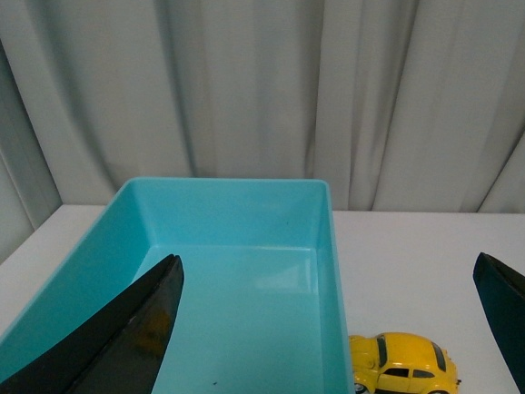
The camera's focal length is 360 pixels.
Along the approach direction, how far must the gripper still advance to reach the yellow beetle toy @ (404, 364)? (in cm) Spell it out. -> Eleven centimetres
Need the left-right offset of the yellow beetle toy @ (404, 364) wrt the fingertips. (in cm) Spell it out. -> Right by nine centimetres
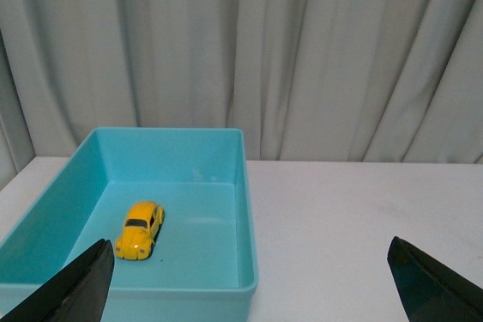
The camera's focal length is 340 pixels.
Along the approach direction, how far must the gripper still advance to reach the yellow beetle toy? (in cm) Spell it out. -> Twenty-five centimetres
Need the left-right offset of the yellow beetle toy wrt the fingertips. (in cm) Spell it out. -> Left by ten centimetres
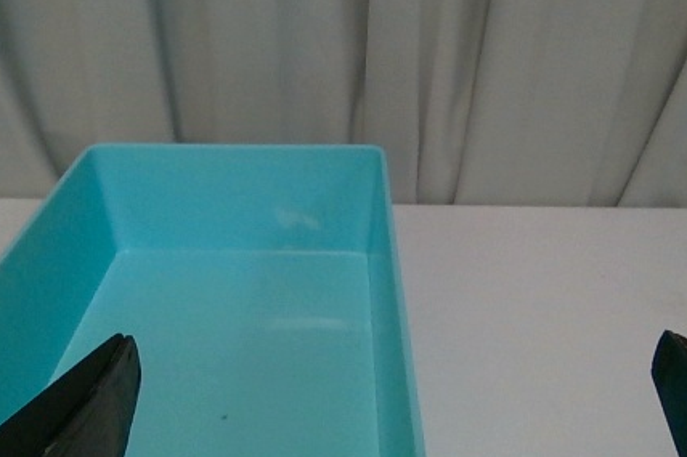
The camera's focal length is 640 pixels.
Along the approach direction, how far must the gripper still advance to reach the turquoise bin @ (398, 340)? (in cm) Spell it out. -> Seventeen centimetres
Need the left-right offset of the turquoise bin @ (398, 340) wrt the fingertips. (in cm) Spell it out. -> Right by three centimetres
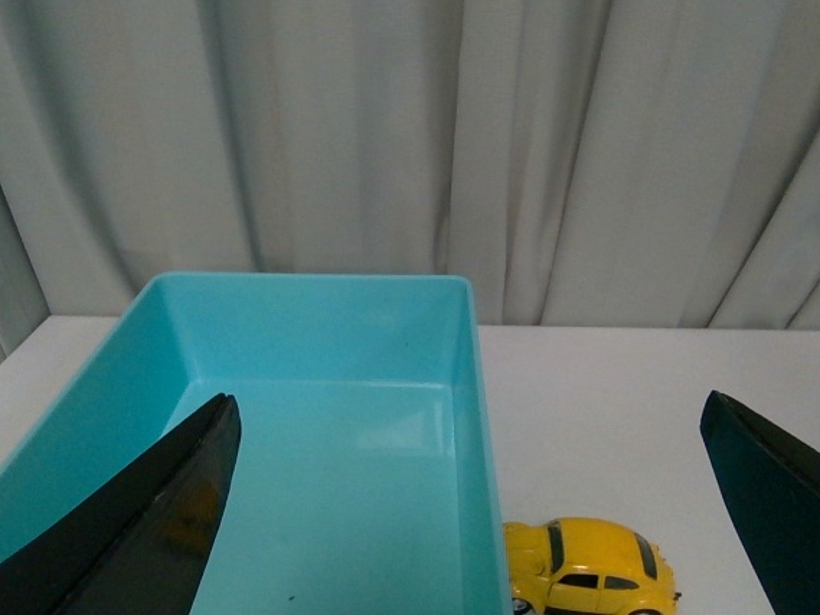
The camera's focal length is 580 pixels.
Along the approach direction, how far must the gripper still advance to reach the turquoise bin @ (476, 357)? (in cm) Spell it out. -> Twenty centimetres
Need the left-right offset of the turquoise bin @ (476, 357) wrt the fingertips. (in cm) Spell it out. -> Right by three centimetres
